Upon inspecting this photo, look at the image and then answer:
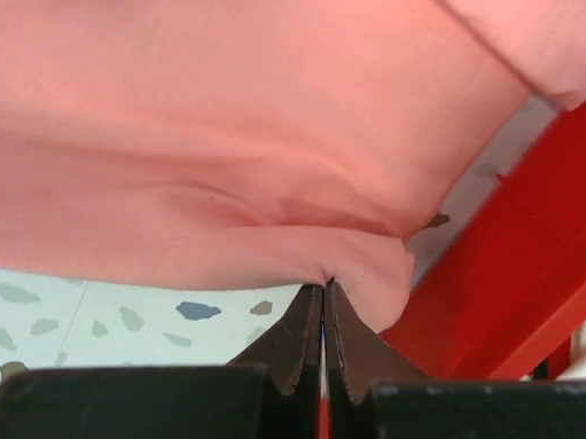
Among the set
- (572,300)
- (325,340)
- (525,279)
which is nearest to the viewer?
(325,340)

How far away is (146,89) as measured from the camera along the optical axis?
0.160 meters

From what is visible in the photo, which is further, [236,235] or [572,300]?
[236,235]

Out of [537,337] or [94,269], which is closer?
[537,337]

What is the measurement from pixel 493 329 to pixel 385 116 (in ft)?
0.281

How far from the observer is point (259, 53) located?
15.6 centimetres

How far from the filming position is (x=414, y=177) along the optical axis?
0.182 meters

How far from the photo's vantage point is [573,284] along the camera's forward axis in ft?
0.400

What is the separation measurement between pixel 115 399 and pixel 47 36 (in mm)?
151

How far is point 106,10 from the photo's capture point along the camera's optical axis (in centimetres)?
14.7

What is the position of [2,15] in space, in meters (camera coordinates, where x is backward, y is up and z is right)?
(-0.145, 0.062, -0.088)

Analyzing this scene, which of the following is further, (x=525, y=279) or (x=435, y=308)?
(x=435, y=308)

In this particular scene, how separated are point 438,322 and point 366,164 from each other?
7.1 centimetres

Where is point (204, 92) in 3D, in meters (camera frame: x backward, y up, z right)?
(-0.161, 0.044, -0.030)

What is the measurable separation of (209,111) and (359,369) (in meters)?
0.118

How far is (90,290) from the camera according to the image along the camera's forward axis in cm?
20.3

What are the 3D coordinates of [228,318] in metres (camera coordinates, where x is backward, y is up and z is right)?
(-0.217, -0.047, -0.030)

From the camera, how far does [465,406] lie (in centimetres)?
3.1

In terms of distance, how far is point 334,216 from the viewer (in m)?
0.185

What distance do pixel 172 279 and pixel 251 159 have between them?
53 mm

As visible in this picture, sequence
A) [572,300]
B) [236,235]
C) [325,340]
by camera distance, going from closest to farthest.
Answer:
1. [325,340]
2. [572,300]
3. [236,235]

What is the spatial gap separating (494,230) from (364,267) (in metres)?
0.056

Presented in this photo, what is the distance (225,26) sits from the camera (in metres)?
0.152
